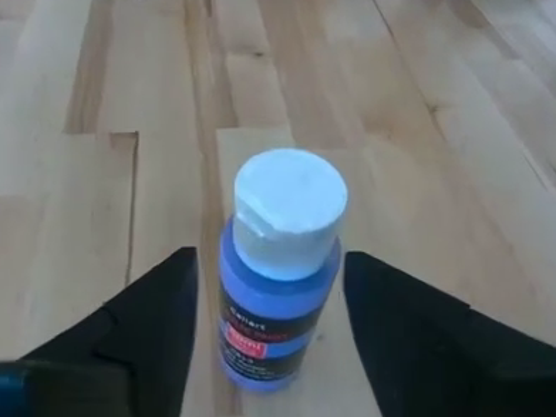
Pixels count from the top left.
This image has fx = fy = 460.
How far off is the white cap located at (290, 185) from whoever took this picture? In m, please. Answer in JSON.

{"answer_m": 0.11}

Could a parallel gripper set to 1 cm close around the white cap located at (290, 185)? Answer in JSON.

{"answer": false}

